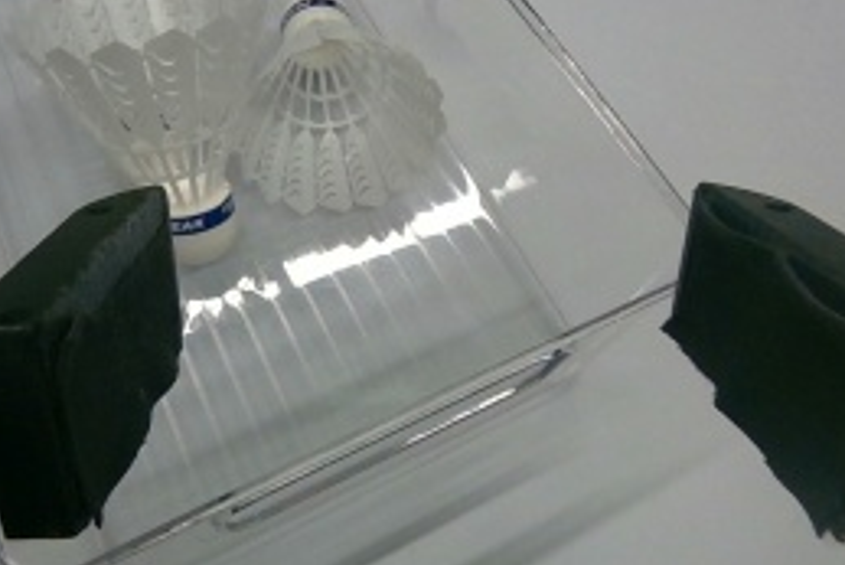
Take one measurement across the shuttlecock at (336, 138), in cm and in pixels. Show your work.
Actual size ≈ 6.0 cm
Edge pixels: (309, 209), (376, 39)
Size in the image = sqrt((376 - 309)^2 + (209 - 39)^2) = 183 px
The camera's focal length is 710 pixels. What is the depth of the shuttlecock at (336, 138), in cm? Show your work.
Distance from the camera = focal length * actual size / size in the image = 710 * 6.0 / 183 = 23.3 cm
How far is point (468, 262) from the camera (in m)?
0.237
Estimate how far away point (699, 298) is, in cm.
9.8
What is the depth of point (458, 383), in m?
0.215
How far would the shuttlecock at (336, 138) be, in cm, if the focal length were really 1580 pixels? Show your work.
Distance from the camera = focal length * actual size / size in the image = 1580 * 6.0 / 183 = 51.8 cm
